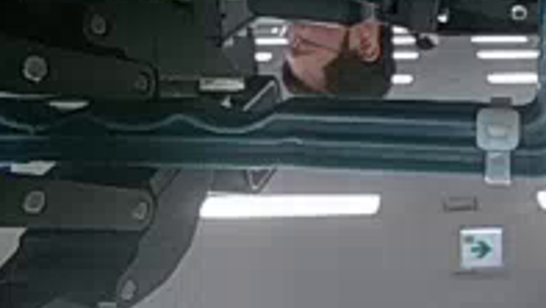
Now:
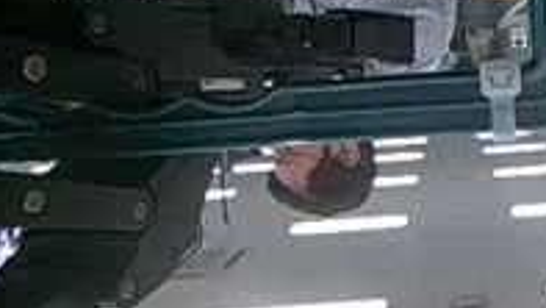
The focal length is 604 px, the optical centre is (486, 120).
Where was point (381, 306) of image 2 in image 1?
[373, 202]
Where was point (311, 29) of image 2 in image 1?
out of view
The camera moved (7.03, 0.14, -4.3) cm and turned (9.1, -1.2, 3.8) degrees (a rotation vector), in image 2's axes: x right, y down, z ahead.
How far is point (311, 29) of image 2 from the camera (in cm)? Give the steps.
Same point in image 1: out of view, so can't triangulate
Depth by eye ≈ 32.2 cm
